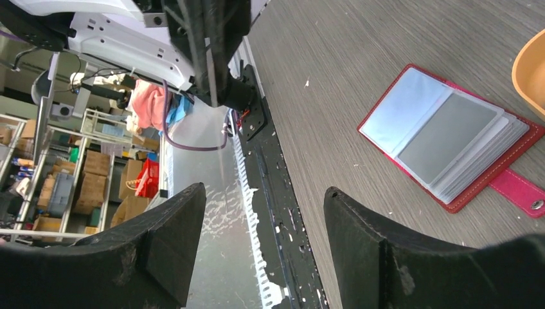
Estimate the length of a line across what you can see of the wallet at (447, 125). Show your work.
Real size ≈ 15.3 cm
Endpoints: (395, 79), (500, 173)
Size in pixels = sqrt((500 - 395)^2 + (173 - 79)^2) = 141 px
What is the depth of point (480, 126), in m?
0.251
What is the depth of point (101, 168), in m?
3.745
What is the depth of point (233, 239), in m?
0.546
